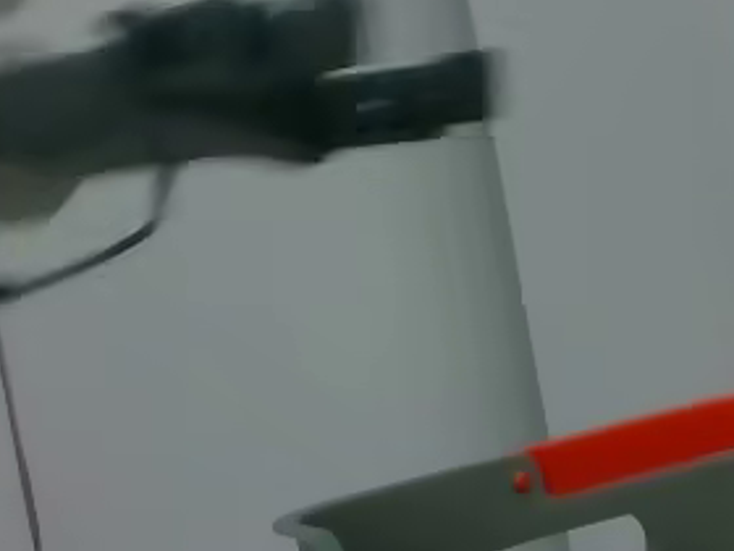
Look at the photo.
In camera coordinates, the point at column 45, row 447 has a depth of 0.90 meters.
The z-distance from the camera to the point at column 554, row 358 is 0.96 meters.
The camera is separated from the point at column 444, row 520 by 0.65 meters.
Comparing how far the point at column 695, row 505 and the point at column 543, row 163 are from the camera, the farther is the point at column 543, row 163.
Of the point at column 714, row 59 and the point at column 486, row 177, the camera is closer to the point at column 714, row 59.
